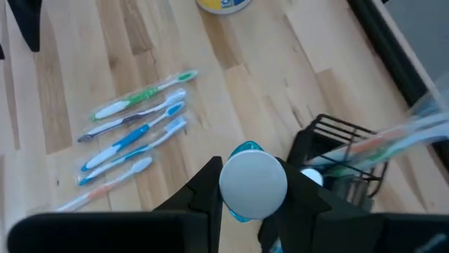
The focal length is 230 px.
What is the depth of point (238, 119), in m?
0.341
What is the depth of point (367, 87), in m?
0.328
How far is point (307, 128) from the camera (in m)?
0.314
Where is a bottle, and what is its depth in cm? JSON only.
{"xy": [247, 184], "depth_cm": 7.5}
